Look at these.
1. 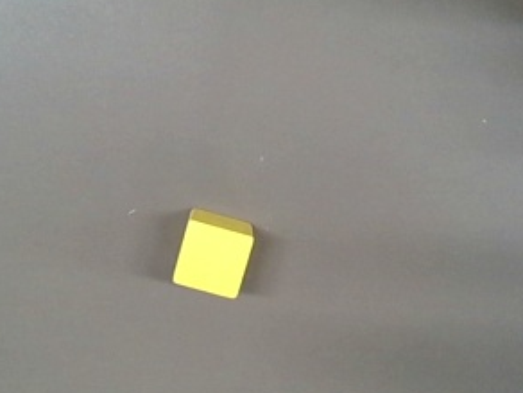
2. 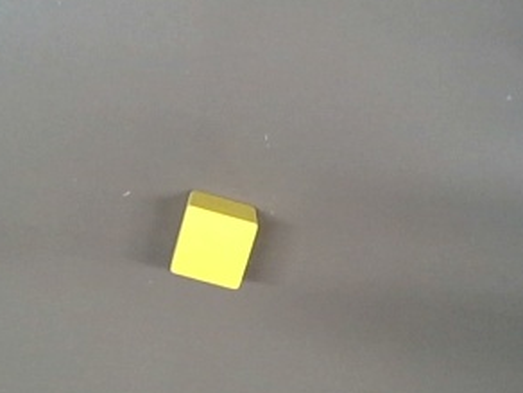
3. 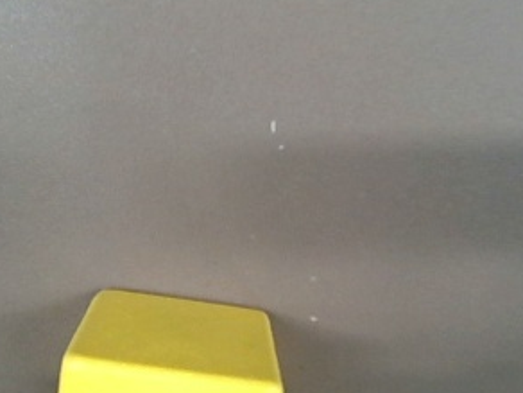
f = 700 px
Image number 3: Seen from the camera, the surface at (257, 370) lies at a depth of 163 mm.
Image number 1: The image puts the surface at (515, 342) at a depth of 577 mm.
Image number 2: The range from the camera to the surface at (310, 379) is 552 mm.
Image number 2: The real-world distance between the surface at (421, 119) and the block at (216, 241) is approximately 172 mm.
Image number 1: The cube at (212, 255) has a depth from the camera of 511 mm.
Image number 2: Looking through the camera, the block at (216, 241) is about 474 mm away.
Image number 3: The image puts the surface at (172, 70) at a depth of 186 mm.
